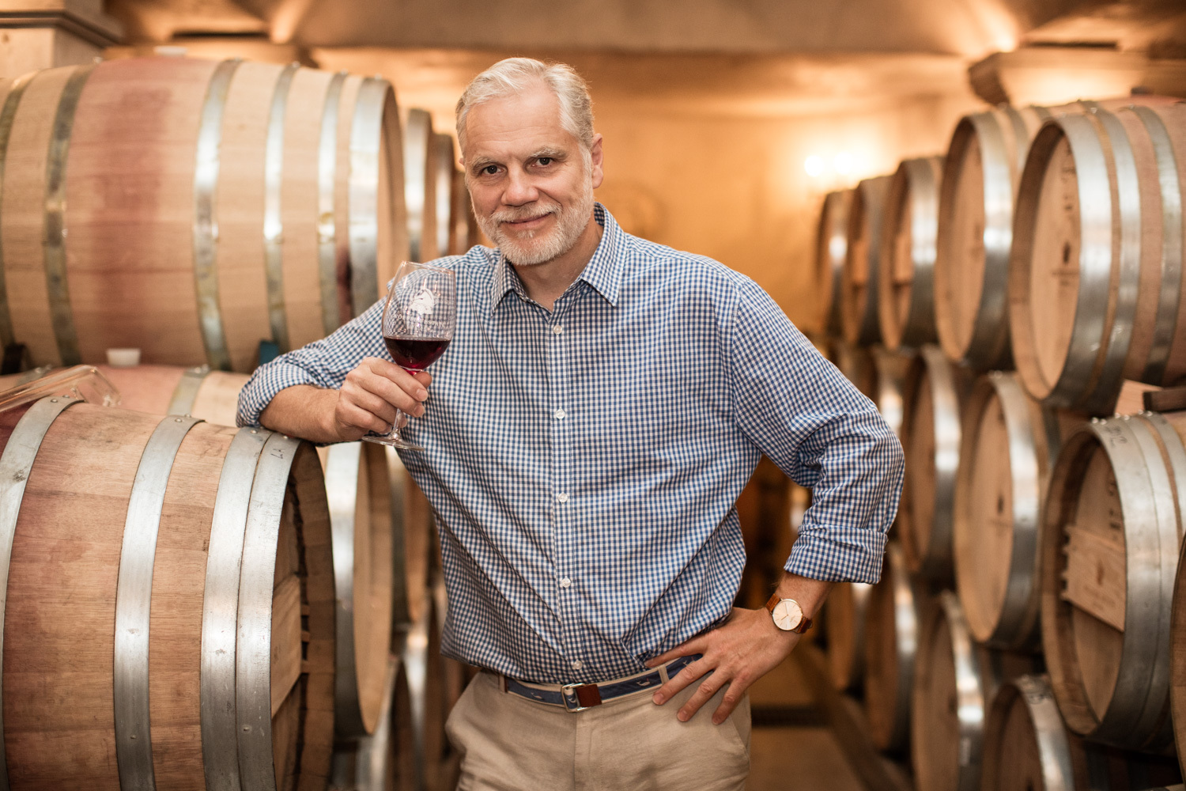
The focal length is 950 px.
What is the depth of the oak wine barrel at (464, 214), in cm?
433.2
